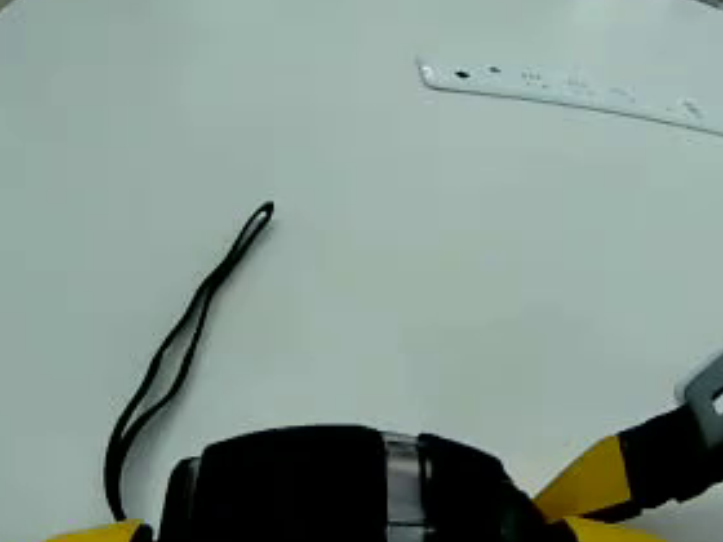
Measured from the camera, the farther of the spot at pixel 535,249 and the spot at pixel 561,169 is the spot at pixel 561,169.
Along the camera's viewing axis, the spot at pixel 135,261 is twenty-three centimetres out.
The range from the camera to the spot at pixel 352,86 is thirty-six centimetres.
Going straight from the spot at pixel 651,1 to the spot at pixel 352,86 covers seventy-one centimetres.
The distance between the lens and the spot at pixel 651,1 is seventy-five centimetres.
In this image, the depth of the spot at pixel 404,447 is roughly ten centimetres.
The picture puts the spot at pixel 404,86 at a depth of thirty-seven centimetres.
